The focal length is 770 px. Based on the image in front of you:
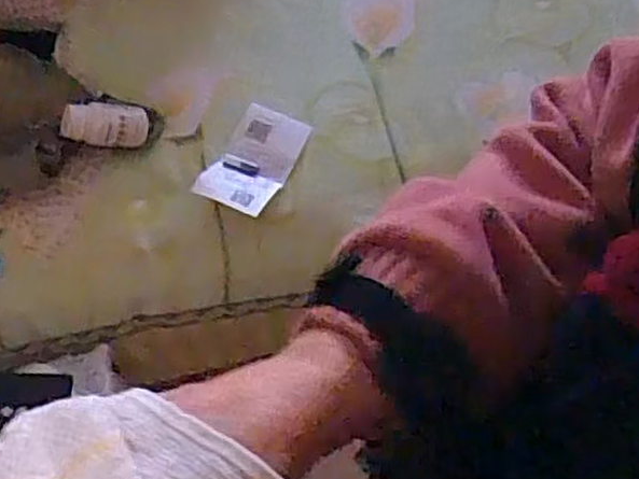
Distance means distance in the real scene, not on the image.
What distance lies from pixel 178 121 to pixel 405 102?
0.832 ft

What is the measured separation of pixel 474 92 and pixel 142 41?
0.376 metres

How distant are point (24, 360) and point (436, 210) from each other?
606 millimetres

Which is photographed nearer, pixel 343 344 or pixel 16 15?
pixel 343 344

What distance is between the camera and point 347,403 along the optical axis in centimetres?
27.8

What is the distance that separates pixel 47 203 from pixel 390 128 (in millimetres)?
377

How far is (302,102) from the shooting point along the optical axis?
2.761ft

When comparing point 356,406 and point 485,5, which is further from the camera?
point 485,5

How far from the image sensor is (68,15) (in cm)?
84.3

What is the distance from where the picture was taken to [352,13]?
0.864m

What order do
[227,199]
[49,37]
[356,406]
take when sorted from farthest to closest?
[49,37] → [227,199] → [356,406]

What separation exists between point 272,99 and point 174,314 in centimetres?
25.8

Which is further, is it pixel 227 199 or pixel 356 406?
pixel 227 199

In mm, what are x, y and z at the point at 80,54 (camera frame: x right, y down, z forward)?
(-268, -208, 822)

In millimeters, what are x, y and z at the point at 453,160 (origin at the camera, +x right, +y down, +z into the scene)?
(143, -87, 838)

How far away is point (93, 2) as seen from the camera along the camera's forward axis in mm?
849

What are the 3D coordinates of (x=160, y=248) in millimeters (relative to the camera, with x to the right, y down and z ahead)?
(-167, 8, 794)

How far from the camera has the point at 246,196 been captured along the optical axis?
0.777m

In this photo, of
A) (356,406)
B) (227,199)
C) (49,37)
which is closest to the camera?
(356,406)

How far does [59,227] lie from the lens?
77.9cm

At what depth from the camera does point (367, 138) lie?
2.745ft

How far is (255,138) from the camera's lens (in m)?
0.826

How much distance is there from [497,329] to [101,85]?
630 mm
